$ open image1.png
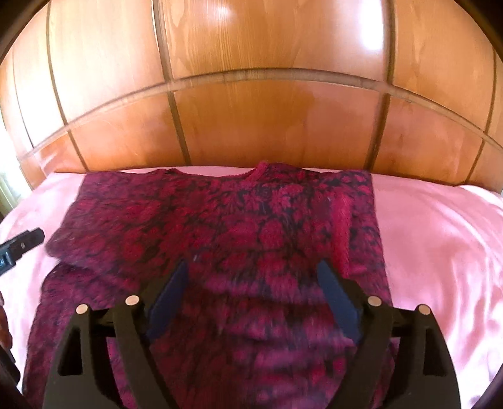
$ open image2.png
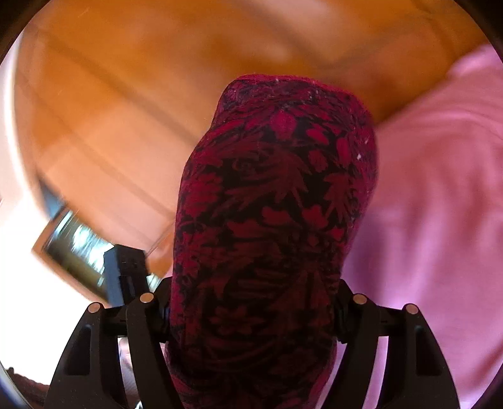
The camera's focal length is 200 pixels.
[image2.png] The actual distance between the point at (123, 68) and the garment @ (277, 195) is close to 67.3 cm.
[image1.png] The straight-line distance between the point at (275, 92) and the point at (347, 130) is 14.6 cm.
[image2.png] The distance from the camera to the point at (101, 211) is 87.1 cm.
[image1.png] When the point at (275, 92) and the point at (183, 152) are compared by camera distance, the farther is the point at (183, 152).
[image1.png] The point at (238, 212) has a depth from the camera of 20.5 cm.
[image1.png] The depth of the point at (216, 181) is 25.1 cm.
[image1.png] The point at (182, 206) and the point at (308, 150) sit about 24.6 cm from each other.
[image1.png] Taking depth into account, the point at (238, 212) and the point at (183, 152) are 23.2 cm apart.
